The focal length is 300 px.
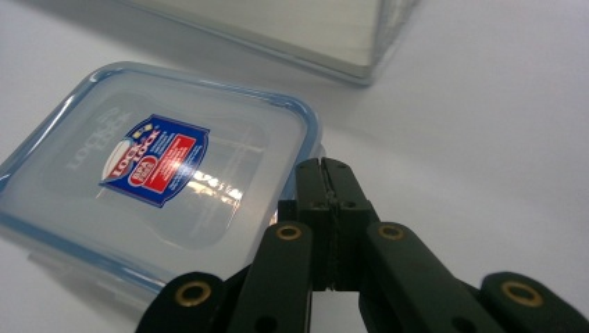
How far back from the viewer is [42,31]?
0.872ft

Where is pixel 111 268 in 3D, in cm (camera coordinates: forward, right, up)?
(14.5, -8.8, -4.9)

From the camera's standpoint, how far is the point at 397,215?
0.494ft

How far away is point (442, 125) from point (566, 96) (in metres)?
0.075

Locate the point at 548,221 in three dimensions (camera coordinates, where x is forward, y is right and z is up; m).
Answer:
(0.142, 0.121, -0.026)

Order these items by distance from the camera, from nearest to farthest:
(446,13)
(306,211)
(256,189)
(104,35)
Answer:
(306,211) → (256,189) → (446,13) → (104,35)

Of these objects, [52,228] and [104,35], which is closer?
[52,228]

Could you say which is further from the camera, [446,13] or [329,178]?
[446,13]

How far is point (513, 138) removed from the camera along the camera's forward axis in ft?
0.543

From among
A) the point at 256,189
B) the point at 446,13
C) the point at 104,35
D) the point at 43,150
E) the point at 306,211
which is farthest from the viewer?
the point at 104,35

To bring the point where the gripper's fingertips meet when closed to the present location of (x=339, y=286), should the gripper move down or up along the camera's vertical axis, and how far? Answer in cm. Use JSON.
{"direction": "down", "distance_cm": 2.3}

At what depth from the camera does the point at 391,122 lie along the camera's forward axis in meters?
0.179

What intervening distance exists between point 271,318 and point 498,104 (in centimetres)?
19.0

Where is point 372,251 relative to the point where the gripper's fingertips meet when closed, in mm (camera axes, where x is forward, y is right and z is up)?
(-44, 9, -11)

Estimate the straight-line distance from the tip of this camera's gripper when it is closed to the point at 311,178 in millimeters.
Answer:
16

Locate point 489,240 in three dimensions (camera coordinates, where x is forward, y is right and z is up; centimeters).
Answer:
(14.0, 9.2, -3.4)

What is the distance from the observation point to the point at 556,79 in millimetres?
182

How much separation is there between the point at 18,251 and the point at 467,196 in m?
0.238

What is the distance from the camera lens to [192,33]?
0.242 m

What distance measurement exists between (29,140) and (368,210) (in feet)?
0.753

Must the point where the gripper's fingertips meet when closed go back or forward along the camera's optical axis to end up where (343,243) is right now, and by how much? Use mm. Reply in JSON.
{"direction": "back", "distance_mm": 33}

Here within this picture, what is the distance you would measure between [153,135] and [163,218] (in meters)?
0.057

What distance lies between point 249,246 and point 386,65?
147mm

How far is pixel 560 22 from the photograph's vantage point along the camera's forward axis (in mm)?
205

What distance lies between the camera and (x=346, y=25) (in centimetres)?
20.7

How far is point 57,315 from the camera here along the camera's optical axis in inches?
5.63

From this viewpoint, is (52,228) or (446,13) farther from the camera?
(446,13)
